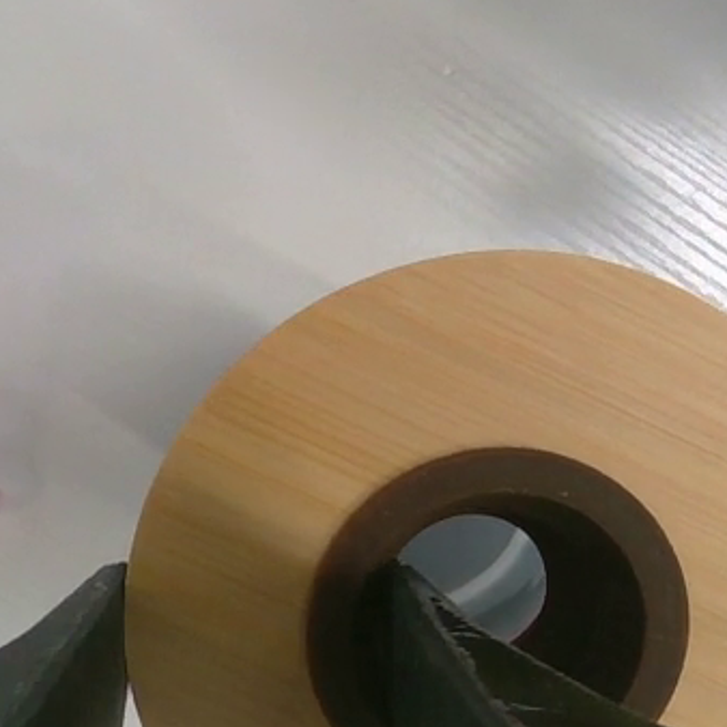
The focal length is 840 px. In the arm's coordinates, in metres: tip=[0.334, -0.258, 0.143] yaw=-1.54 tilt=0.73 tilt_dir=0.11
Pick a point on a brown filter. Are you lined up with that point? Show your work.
Brown filter: at (571, 398)
Where the gripper would land, going straight down: (259, 582)
Gap right in the picture ≈ 0.049 m
Gap up in the picture ≈ 0.033 m
Picture right, in the arm's axes = (cos(yaw), sin(yaw)) = (cos(-1.54), sin(-1.54)) = (0.031, -1.000)
Picture up, in the arm's axes = (-sin(yaw), cos(yaw)) = (1.000, 0.031)
Move = gap right * picture right + gap up * picture up = 0.049 * (0.031, -1.000) + 0.033 * (1.000, 0.031) = (0.035, -0.048) m
Target = tip + move = (0.334, -0.258) + (0.035, -0.048) = (0.369, -0.306) m
Length of the move = sqrt(0.035^2 + (-0.048)^2) = 0.059 m
Lined up (within 0.02 m)? 0.059 >= 0.02, so no
